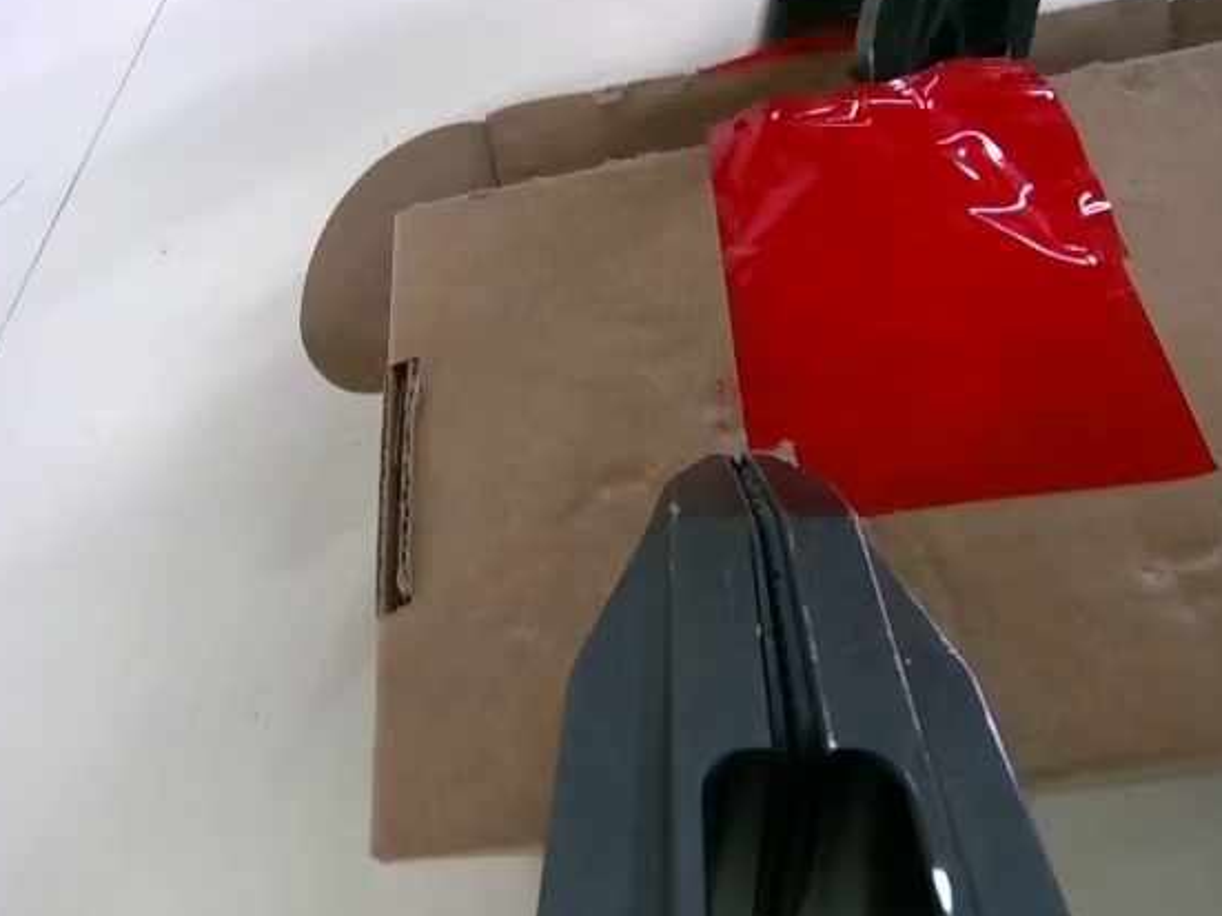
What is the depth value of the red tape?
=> 10.8 cm
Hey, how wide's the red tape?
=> 5.0 cm
